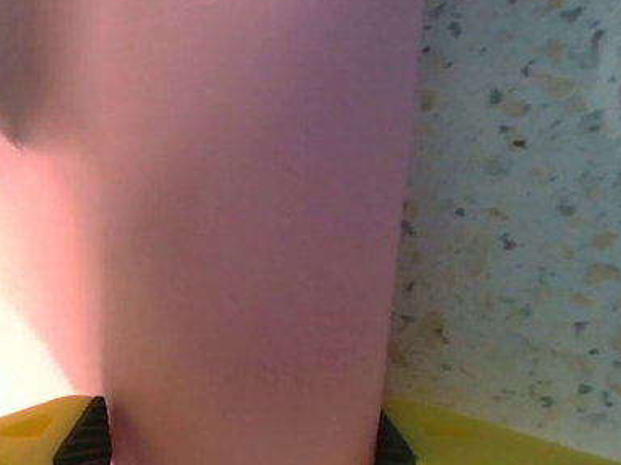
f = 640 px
vertical offset, wrist-cam image, gripper line to the paper @ [187, 121]
Give it in centimetres. Round it. Answer: up: 4 cm
Checking: how far is the paper @ [187, 121] from my camera right now? Give it in centimetres. Round it. Answer: about 8 cm
